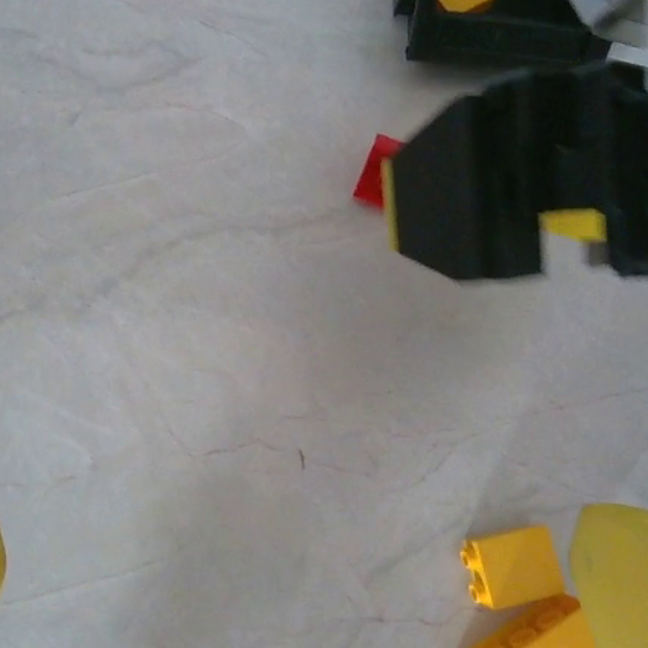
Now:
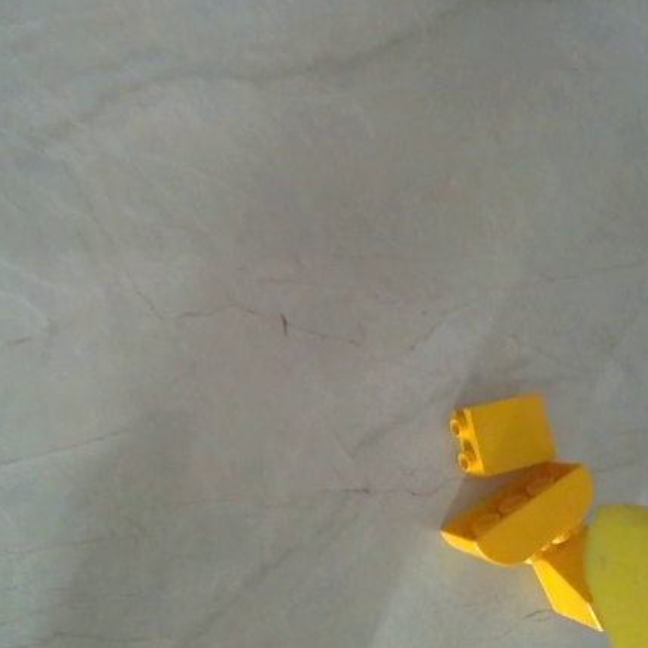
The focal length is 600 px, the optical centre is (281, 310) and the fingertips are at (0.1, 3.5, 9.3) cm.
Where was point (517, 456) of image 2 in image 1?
[525, 590]
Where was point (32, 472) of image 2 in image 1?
[76, 599]
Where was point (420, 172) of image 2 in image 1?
[429, 309]
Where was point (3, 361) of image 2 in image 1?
[52, 497]
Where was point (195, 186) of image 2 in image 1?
[221, 332]
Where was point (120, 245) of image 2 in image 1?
[156, 390]
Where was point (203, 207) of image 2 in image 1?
[228, 352]
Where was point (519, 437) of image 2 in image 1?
[526, 570]
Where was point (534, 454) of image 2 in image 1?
[543, 587]
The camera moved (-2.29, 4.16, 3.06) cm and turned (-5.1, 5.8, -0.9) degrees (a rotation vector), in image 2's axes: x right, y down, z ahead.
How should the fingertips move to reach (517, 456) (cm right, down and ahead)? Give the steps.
In image 1: (525, 590)
Lens distortion: small
With the camera's turn undone = (525, 590) rotated by (5.1, -5.8, 0.9) degrees = (446, 522)
Parallax in x = 446 − 517 = -71 px
Pixels from centre = 446 − 281 = 165 px
Depth = (focal length × move right − pixels from centre × move ahead) ÷ parallax = (600 × (-2.29) − 165 × 3.06) ÷ (-71) = (-1374 − 504.9) ÷ (-71) = -1878.9 ÷ (-71) = 26.5 cm
Right of the camera = (x − centre x) × depth ÷ focal length = (517 − 281) × 26.5 ÷ 600 = 10.4 cm
Down from the camera = (y − centre y) × depth ÷ focal length = (456 − 310) × 26.5 ÷ 600 = 6.4 cm
Offset = (right, down, depth) − fingertips = (10.4, 6.4, 26.5) − (0.1, 3.5, 9.3) = (10.3, 2.9, 17.2) cm
Between the fingers? no
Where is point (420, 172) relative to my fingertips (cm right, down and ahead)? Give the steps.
In image 1: (429, 309)
Lens distortion: small
With the camera's turn undone = (429, 309) rotated by (5.1, -5.8, 0.9) degrees = (367, 258)
Parallax in y = 258 − 172 = 86 px
Pixels from centre = 258 − 310 = -52 px
Depth = (focal length × move down − pixels from centre × move ahead) ÷ parallax = (600 × 4.16 − (-52) × 3.06) ÷ 86 = (2496 − (-159.12)) ÷ 86 = 2655.12 ÷ 86 = 30.9 cm
Right of the camera = (x − centre x) × depth ÷ focal length = (420 − 281) × 30.9 ÷ 600 = 7.2 cm
Down from the camera = (y − centre y) × depth ÷ focal length = (172 − 310) × 30.9 ÷ 600 = -7.1 cm
Offset = (right, down, depth) − fingertips = (7.2, -7.1, 30.9) − (0.1, 3.5, 9.3) = (7.1, -10.6, 21.6) cm
Between the fingers? no
